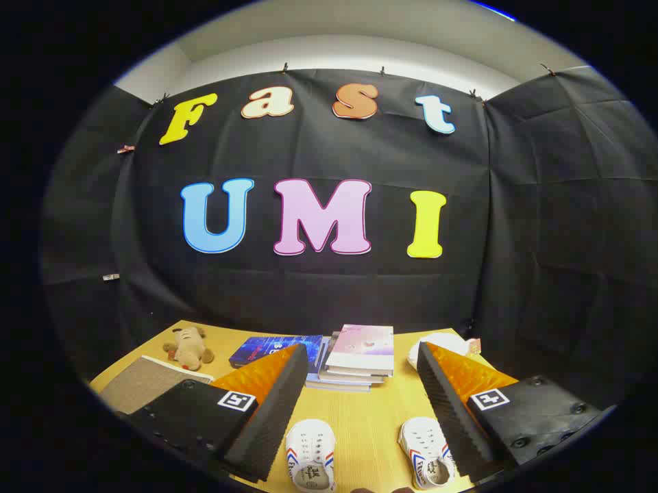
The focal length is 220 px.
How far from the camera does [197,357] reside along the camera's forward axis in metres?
0.510

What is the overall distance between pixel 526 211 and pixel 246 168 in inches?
47.55

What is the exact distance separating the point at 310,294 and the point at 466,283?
0.689 meters

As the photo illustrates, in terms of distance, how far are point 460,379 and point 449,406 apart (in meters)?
0.022

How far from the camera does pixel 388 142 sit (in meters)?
0.826

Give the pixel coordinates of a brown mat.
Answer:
(144, 384)

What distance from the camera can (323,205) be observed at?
835 mm

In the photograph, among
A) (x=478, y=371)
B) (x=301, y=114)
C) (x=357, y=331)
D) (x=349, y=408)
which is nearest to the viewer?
(x=478, y=371)

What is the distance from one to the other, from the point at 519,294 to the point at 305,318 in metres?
0.936

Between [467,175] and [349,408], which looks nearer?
[349,408]

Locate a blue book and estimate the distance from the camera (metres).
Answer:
[265,348], 0.575 metres

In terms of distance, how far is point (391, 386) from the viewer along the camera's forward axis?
1.441ft

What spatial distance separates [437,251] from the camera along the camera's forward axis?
0.862 m

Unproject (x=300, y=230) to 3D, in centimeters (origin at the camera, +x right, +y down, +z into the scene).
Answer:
(-10.8, -6.9, 83.8)

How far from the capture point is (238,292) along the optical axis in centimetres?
85.3

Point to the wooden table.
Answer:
(369, 424)

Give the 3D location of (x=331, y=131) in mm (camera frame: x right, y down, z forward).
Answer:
(-10, -542, 813)

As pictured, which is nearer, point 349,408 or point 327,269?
point 349,408

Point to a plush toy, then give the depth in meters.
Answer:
[188,347], 0.522 meters

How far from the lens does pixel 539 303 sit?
1.931 ft

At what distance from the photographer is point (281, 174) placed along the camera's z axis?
2.692 ft
